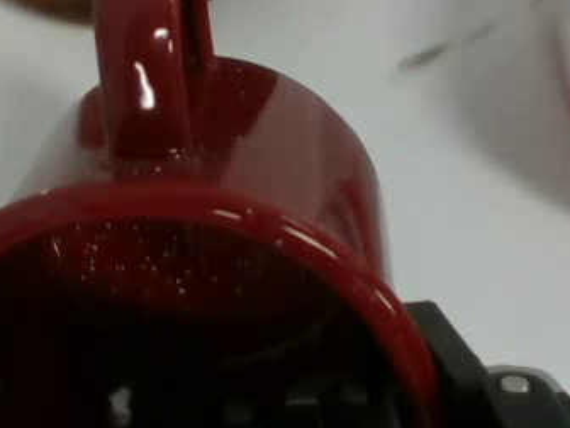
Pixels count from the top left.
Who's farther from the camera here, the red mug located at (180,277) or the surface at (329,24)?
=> the surface at (329,24)
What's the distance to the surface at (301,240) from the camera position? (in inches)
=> approx. 5.8 in
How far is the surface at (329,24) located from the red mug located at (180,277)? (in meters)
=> approx. 0.213 m
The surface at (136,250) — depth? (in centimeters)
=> approx. 22.1 cm
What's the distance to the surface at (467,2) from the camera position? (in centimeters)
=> approx. 42.0 cm
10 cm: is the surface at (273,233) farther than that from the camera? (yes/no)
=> yes
